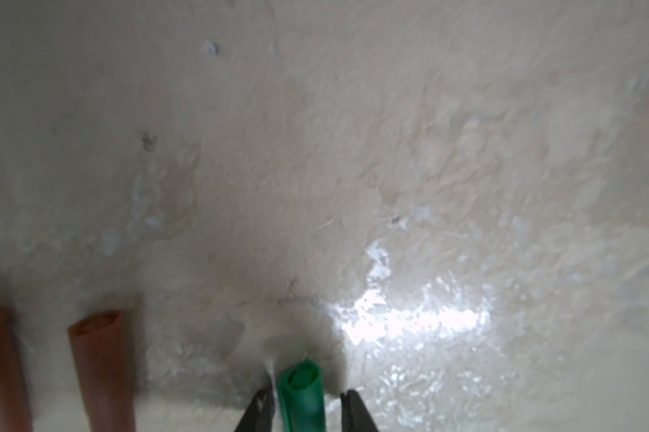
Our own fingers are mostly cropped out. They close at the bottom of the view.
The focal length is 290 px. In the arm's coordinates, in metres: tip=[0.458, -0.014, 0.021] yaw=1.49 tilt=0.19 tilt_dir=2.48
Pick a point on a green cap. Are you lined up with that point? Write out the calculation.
Green cap: pixel (301, 381)
Where the gripper would land: (304, 409)
Offset right in the picture ≈ -0.001 m
Offset up in the picture ≈ 0.013 m
Picture right, in the arm's axes = (cos(yaw), sin(yaw)) = (cos(1.49), sin(1.49)) = (0.081, 0.997)
Picture up, in the arm's axes = (-sin(yaw), cos(yaw)) = (-0.997, 0.081)
Move = offset right × picture right + offset up × picture up = -0.001 × (0.081, 0.997) + 0.013 × (-0.997, 0.081) = (-0.013, 0.000) m
Target = tip + move = (0.458, -0.014) + (-0.013, 0.000) = (0.445, -0.014) m
Length of the move = √((-0.013)² + 0.000²) = 0.013 m
Lined up (within 0.02 m)? 0.013 < 0.02, so yes
